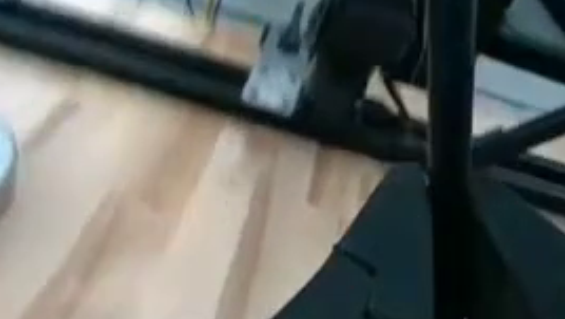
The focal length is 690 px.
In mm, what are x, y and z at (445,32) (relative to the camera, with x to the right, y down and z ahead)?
(22, -17, 91)

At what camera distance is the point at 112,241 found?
48.9 centimetres

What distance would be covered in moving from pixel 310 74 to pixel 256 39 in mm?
113

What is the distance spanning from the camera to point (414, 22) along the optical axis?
1.913 feet

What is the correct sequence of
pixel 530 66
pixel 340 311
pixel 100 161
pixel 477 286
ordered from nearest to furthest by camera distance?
pixel 340 311, pixel 477 286, pixel 100 161, pixel 530 66

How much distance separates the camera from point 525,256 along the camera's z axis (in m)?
0.074

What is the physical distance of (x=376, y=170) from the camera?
25.22 inches

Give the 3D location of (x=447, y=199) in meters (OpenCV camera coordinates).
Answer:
(0.023, 0.006, 0.094)

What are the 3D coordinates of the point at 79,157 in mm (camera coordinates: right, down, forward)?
(-151, -3, 552)

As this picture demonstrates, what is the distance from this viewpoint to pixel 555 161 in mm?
692

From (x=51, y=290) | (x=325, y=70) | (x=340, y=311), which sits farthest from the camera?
(x=325, y=70)

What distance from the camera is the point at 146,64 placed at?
0.661m

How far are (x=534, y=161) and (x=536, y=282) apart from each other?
65.7cm

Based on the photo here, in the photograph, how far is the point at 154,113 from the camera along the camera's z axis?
62.6 centimetres

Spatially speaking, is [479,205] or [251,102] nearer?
[479,205]

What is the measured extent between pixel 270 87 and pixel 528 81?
0.455 metres

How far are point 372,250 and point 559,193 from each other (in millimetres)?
637

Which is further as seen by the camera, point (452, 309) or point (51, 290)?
point (51, 290)

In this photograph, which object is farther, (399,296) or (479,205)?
(479,205)

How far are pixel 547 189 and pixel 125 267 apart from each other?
0.407 m

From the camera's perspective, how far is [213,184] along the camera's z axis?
1.855ft

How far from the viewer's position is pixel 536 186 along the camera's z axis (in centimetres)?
65.4

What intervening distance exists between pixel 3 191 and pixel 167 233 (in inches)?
4.27
